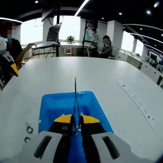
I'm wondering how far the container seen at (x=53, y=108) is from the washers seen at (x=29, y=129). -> My estimate is 0.090 metres.
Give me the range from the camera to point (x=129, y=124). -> 0.144 metres from the camera.
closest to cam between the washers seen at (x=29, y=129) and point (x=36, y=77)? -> It looks like the washers seen at (x=29, y=129) is nearer.
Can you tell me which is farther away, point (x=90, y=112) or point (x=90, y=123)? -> Point (x=90, y=112) sits farther back.
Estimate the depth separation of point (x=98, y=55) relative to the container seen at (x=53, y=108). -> That's about 1.811 metres.
